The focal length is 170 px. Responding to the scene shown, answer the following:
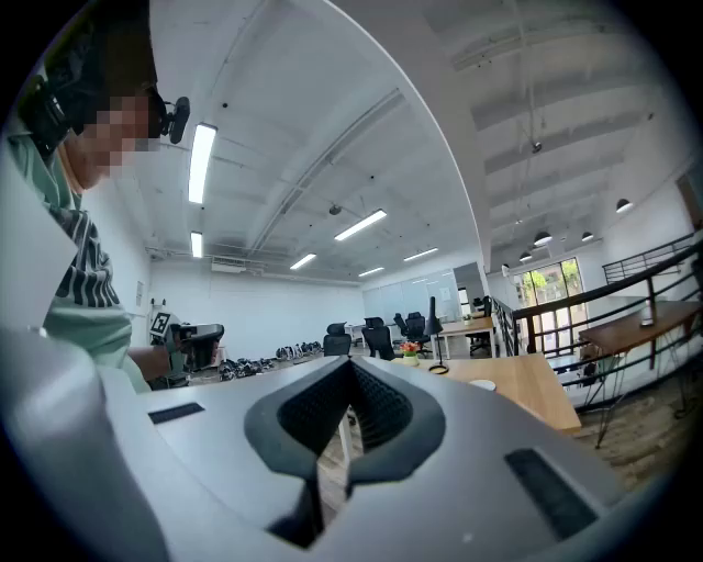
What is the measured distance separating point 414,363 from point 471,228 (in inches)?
235.42

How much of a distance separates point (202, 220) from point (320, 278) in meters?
4.353

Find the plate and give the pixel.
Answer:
(480, 384)

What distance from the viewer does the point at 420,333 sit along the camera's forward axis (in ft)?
12.741

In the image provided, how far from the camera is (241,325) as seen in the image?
14.652 feet

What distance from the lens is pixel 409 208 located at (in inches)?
158.73

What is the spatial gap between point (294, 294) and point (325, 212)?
3.431 m

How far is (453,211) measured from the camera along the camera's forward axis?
4.215 metres

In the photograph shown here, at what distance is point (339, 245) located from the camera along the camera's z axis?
569.1cm

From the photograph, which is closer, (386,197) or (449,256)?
(386,197)

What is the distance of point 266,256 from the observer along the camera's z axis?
5.165 metres

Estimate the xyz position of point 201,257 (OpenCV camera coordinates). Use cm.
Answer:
(-355.8, -51.1, 315.6)

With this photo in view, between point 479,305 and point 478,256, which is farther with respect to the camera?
point 479,305

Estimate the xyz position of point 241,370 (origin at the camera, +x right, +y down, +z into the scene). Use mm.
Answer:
(-2624, 2198, 3249)

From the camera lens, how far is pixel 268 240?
4657 mm

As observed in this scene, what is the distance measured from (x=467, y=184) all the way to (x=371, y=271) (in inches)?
228.64

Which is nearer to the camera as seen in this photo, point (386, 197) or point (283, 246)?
point (386, 197)

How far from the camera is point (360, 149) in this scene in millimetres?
2256
